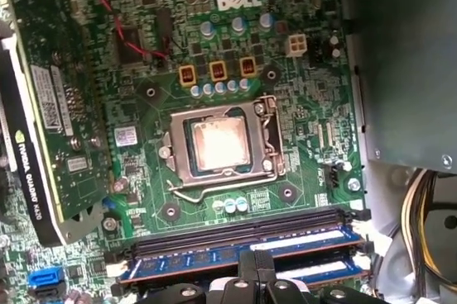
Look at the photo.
<question>Going sideways from the left border of the picture to the graphics card at (24, 125), would the path cross the CPU socket's horizontal position?</question>
<answer>No.</answer>
<question>On the horizontal interval spanning the centers of the graphics card at (24, 125) and the CPU socket, which end, left or right, is the graphics card at (24, 125) at?</question>
<answer>Left.</answer>
